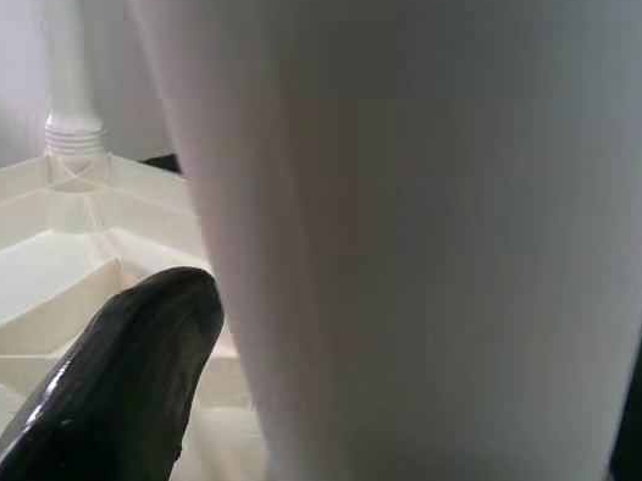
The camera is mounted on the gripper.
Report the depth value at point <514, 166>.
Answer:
Approximately 0.046 m.
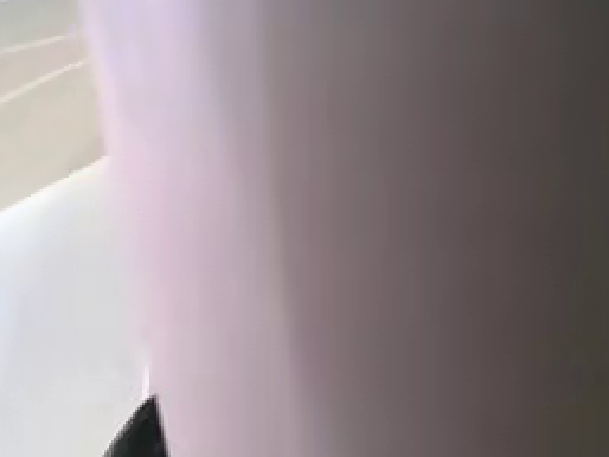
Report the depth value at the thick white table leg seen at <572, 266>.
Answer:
Approximately 0.048 m.
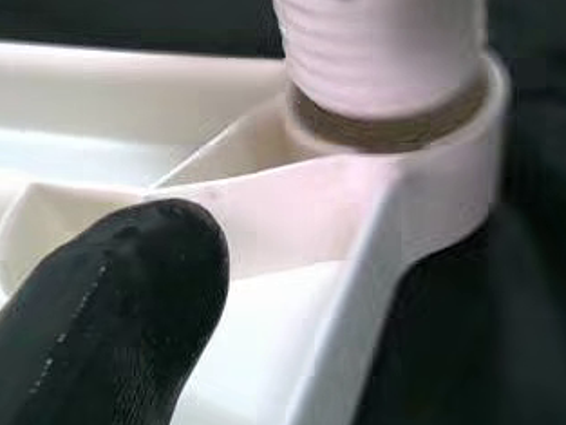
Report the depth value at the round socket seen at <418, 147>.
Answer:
Approximately 0.186 m.
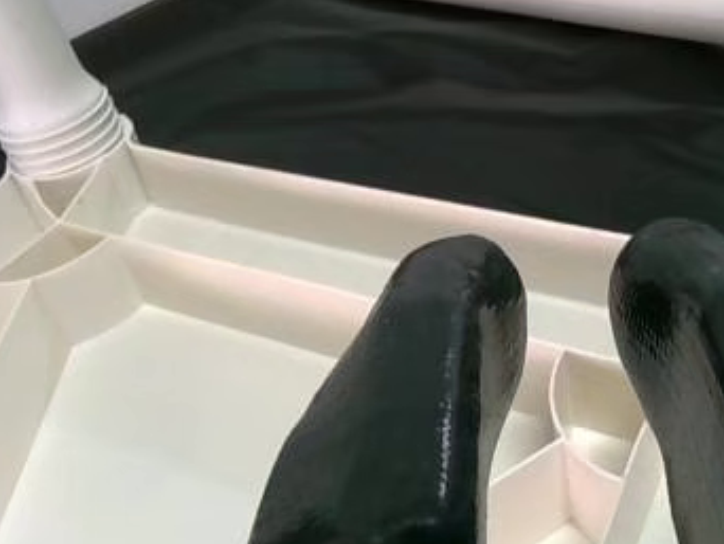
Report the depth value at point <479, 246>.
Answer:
Approximately 0.093 m.
